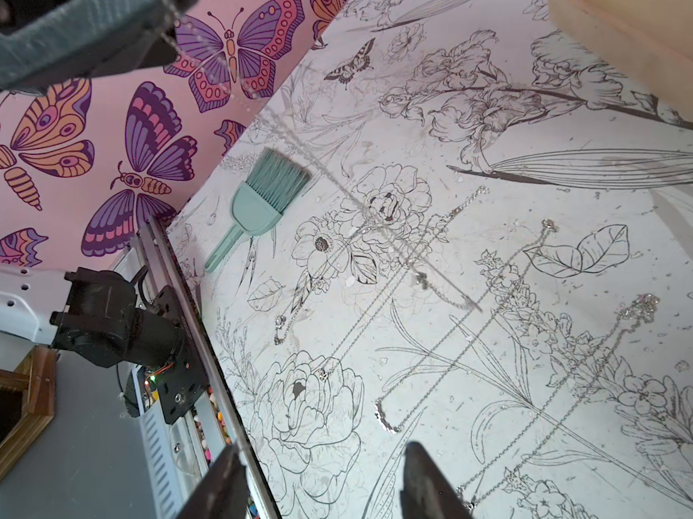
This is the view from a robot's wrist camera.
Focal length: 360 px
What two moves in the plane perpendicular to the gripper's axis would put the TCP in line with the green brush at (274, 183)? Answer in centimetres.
left 6.8; down 4.5
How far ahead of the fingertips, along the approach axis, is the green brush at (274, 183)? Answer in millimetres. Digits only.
436
